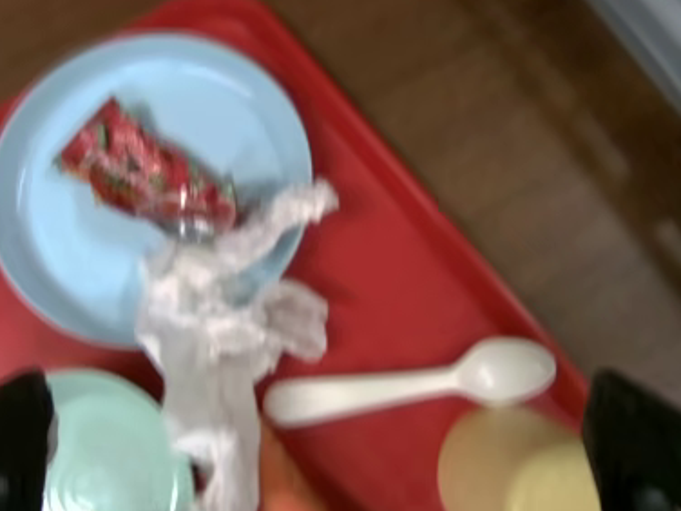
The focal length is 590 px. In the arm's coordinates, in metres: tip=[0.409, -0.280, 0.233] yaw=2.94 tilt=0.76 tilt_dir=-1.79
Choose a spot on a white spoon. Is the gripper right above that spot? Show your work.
White spoon: at (506, 370)
Where the gripper would land: (314, 385)
Gap right in the image: about 0.103 m
Gap up in the image: about 0.009 m
Image right, in the arm's axes = (cos(yaw), sin(yaw)) = (cos(2.94), sin(2.94)) = (-0.980, 0.200)
Image up, in the arm's axes = (-sin(yaw), cos(yaw)) = (-0.200, -0.980)
Move = gap right * image right + gap up * image up = 0.103 * (-0.980, 0.200) + 0.009 * (-0.200, -0.980) = (-0.103, 0.012) m
Goal = tip + move = (0.409, -0.280) + (-0.103, 0.012) = (0.306, -0.268) m
Distance to move = sqrt((-0.103)^2 + 0.012^2) = 0.104 m
Lined up (within 0.02 m)? 0.104 >= 0.02, so no
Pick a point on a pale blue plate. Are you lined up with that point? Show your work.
Pale blue plate: at (71, 245)
Where the gripper would land: (314, 385)
Gap right in the image: about -0.141 m
Gap up in the image: about 0.075 m
Image right, in the arm's axes = (cos(yaw), sin(yaw)) = (cos(2.94), sin(2.94)) = (-0.980, 0.200)
Image up, in the arm's axes = (-sin(yaw), cos(yaw)) = (-0.200, -0.980)
Move = gap right * image right + gap up * image up = -0.141 * (-0.980, 0.200) + 0.075 * (-0.200, -0.980) = (0.123, -0.102) m
Goal = tip + move = (0.409, -0.280) + (0.123, -0.102) = (0.532, -0.382) m
Distance to move = sqrt(0.123^2 + (-0.102)^2) = 0.160 m
Lined up (within 0.02 m)? 0.160 >= 0.02, so no
